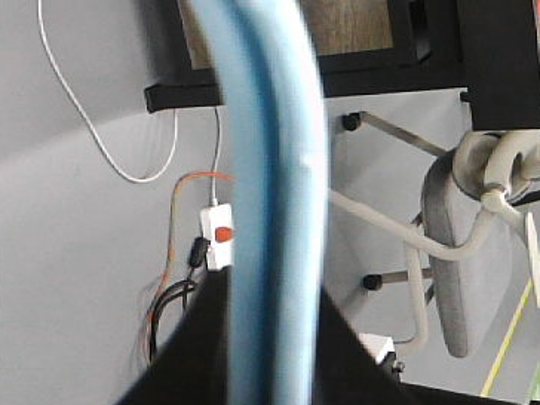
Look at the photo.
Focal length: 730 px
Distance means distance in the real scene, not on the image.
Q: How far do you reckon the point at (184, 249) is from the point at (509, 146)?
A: The distance is about 2.4 ft.
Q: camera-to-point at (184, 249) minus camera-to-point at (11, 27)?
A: Estimated 1.3 ft.
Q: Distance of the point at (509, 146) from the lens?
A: Around 5.2 ft.
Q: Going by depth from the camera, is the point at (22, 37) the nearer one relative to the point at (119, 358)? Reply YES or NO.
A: YES.
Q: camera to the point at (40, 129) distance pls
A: Depth: 4.0 ft.
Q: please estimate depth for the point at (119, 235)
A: Depth: 4.6 ft.
